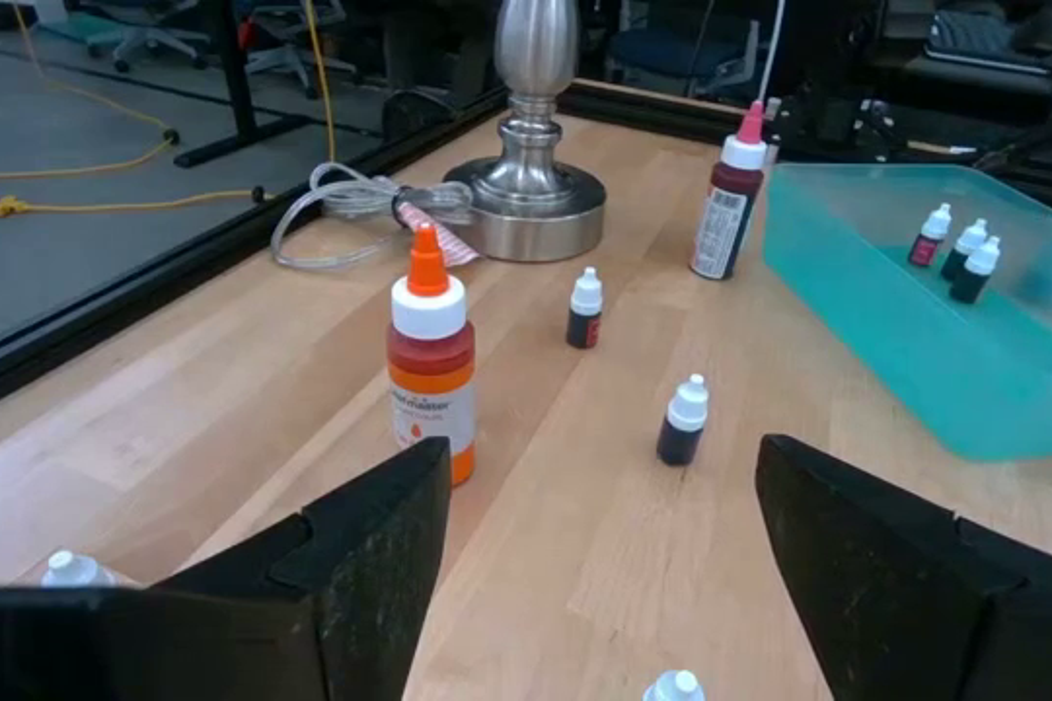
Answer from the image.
### If we want the pink-topped bottle seen at column 739, row 168 and the orange-topped bottle seen at column 427, row 332 less likely to touch, which way should the pink-topped bottle seen at column 739, row 168 be nudged sideways in the picture, right or left?
Right.

### Reading the photo as a north-up map, which of the orange-topped bottle seen at column 427, row 332 or the pink-topped bottle seen at column 739, row 168 would you reach first when walking in from its northern edge?
The pink-topped bottle.

### Which direction, as seen by the camera, would carry the orange-topped bottle seen at column 427, row 332 away from the pink-topped bottle seen at column 739, row 168 rather than toward it: left or right?
Left.

### A horizontal line sweeps up the photo from the bottom edge. Which of the pink-topped bottle seen at column 739, row 168 or the orange-topped bottle seen at column 427, row 332 does it touch first?
The orange-topped bottle.

